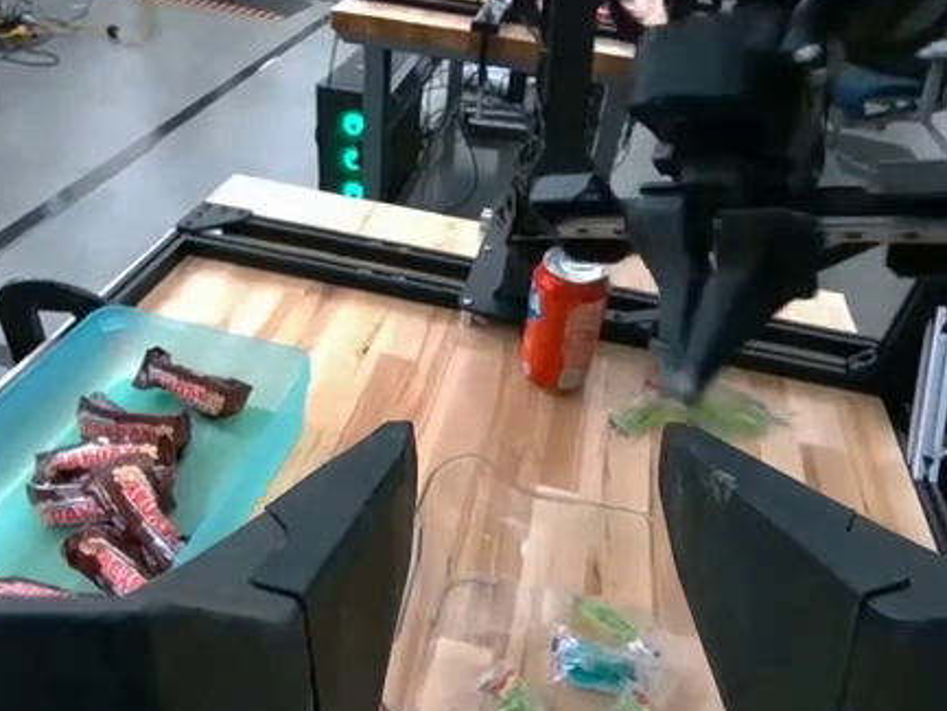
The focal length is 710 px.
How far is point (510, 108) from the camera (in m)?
2.768
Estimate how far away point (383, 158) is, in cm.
198.3
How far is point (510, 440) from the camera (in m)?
0.596
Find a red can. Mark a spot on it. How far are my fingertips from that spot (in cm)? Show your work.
Where the fingertips would meet: pixel (546, 460), depth ≈ 11.0 cm
Red can: pixel (560, 318), depth ≈ 59.8 cm
Forward = object depth − fingertip depth = 59.8 − 11.0 = 48.8 cm
Right of the fingertips ≈ 5.7 cm
Down from the fingertips ≈ -3.4 cm
Distance = √(forward² + right² + down²) = √(48.8² + 5.7² + (-3.4)²) = 49.2 cm
